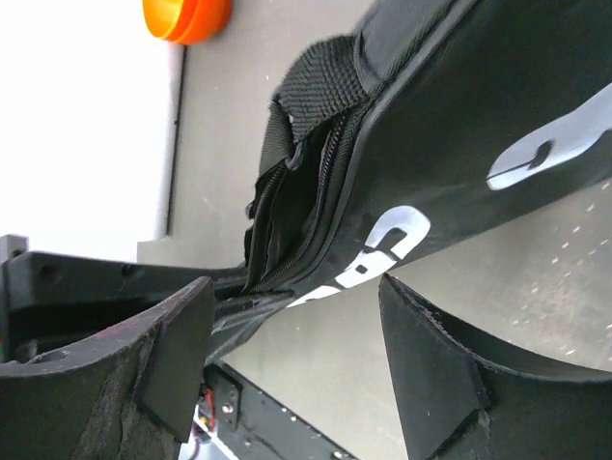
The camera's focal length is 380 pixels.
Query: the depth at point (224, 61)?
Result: About 19.3 inches
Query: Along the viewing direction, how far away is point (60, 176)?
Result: About 22.5 inches
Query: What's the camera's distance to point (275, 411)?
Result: About 17.9 inches
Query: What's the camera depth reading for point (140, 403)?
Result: About 3.1 inches
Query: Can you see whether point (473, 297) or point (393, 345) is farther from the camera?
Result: Point (473, 297)
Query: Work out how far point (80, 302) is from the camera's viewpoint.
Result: About 6.0 inches
